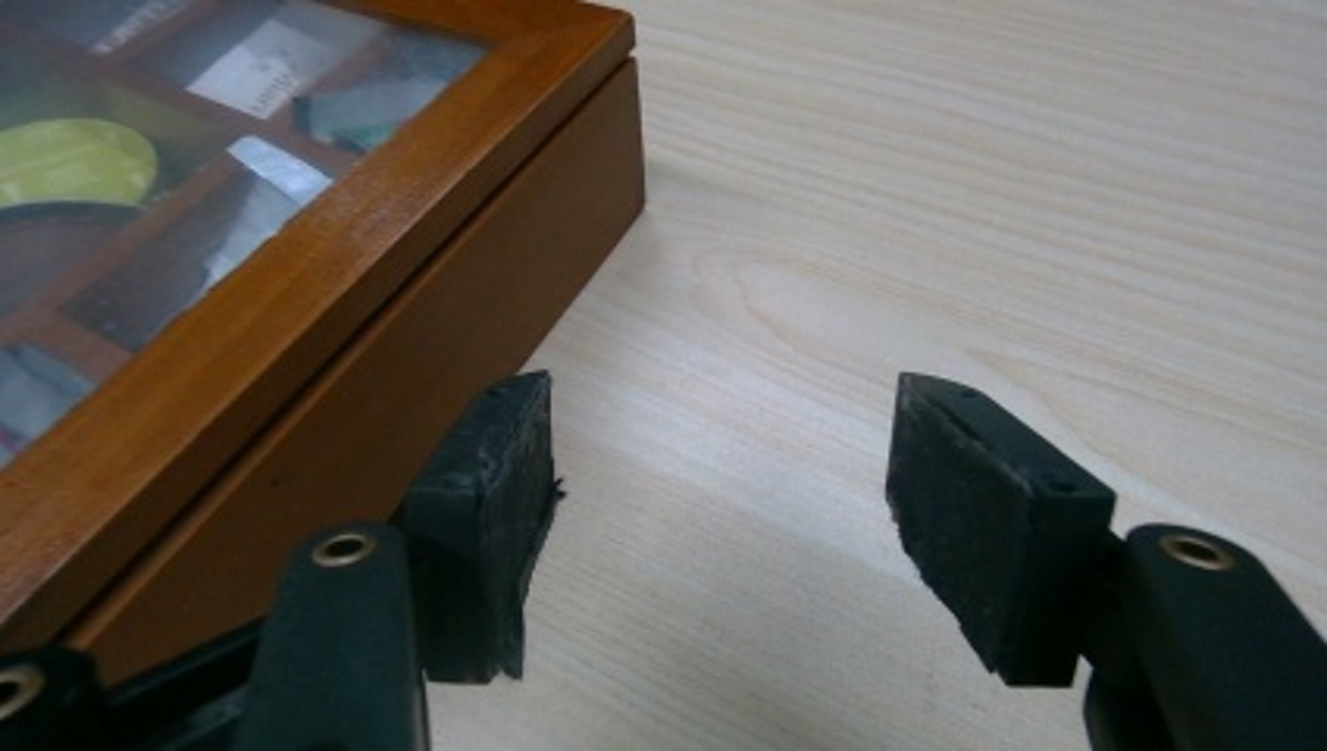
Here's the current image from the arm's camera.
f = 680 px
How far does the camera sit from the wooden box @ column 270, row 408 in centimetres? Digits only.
11.6
